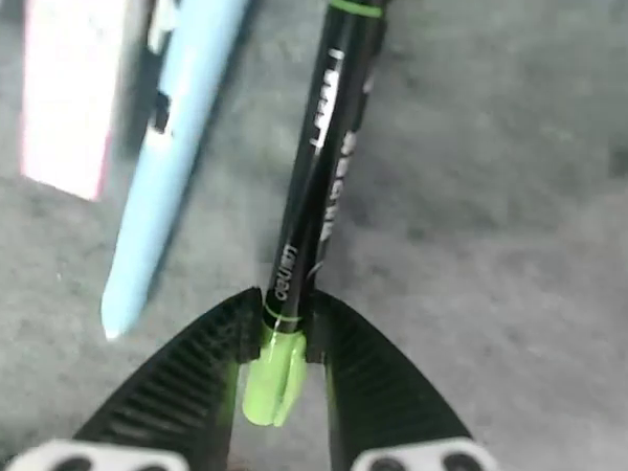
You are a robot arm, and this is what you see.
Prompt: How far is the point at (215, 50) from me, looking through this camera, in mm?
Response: I'd say 89 mm.

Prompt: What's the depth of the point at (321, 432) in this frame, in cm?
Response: About 18 cm.

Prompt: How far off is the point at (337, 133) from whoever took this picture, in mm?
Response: Looks like 89 mm.

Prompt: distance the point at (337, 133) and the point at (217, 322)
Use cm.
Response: roughly 5 cm

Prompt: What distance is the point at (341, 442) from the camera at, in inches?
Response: 3 in from the camera.

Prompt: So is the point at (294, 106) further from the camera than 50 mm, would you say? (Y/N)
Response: Y

